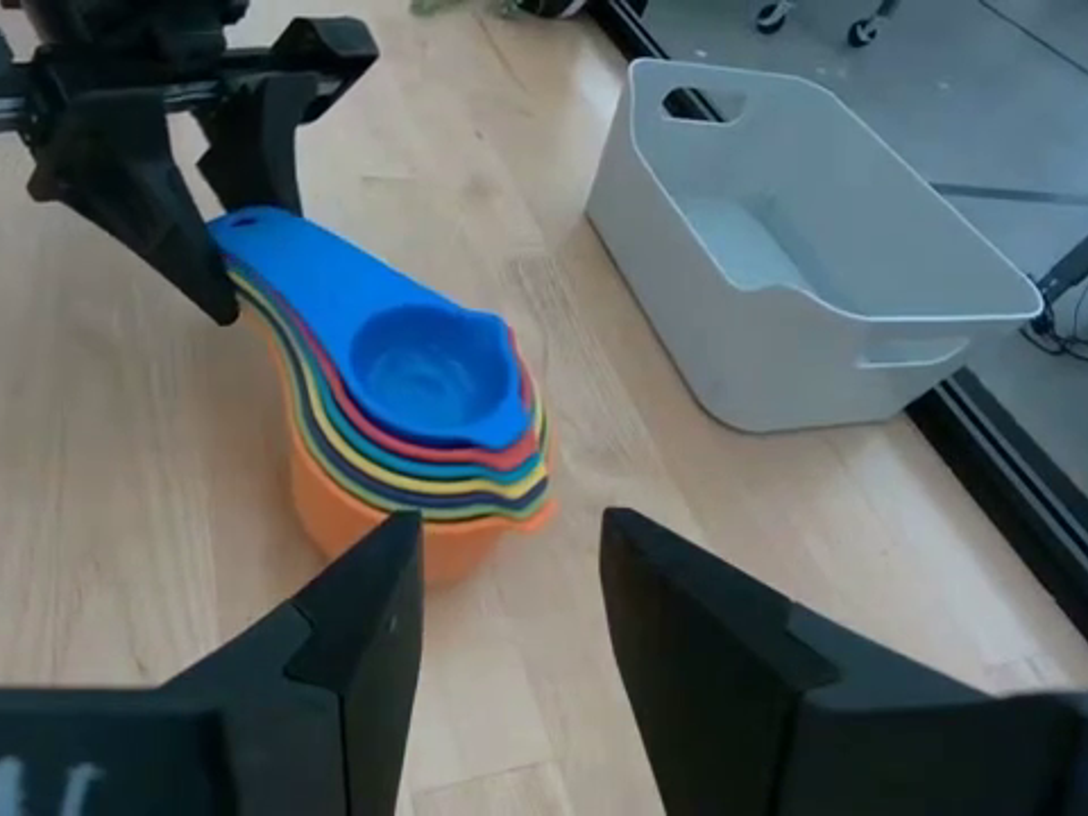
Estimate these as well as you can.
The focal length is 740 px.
**More than 30cm wide: is that true of the basket? Reply YES or NO.**
NO.

**The basket — depth, in cm?**
42.9cm.

